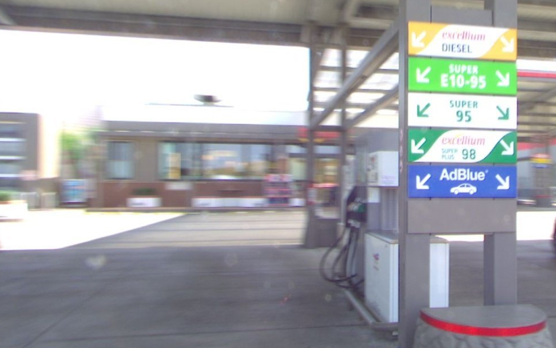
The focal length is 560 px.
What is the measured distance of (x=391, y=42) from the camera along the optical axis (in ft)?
15.3

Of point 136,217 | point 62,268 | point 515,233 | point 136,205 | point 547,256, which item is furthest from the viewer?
point 136,205

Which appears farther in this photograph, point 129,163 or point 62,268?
point 129,163

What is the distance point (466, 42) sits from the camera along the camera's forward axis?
401 centimetres

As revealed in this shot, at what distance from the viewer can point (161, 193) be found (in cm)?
2625

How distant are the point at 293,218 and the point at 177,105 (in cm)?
890

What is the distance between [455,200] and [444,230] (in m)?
0.23

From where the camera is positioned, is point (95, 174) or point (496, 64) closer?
point (496, 64)

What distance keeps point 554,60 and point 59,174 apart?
2066cm

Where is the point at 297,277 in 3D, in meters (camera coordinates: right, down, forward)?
(0.31, 1.52, 8.68)

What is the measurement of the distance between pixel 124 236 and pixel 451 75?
1213 centimetres

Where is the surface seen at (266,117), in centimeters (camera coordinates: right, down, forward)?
(-46, -254, 2653)

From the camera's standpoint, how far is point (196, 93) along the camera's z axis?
29023 millimetres

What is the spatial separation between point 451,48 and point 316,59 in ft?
26.9

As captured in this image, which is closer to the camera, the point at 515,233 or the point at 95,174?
the point at 515,233

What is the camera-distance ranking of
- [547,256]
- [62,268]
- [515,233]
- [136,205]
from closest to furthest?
[515,233] → [62,268] → [547,256] → [136,205]

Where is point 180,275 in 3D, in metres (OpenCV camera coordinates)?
(-1.45, 1.49, 9.01)

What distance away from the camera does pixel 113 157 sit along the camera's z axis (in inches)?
1133

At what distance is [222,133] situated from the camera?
24.8 metres

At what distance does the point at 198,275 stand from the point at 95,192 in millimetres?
18409

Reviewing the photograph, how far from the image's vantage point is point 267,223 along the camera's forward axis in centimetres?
1876

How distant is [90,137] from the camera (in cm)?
2610

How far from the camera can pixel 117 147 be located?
94.9 ft
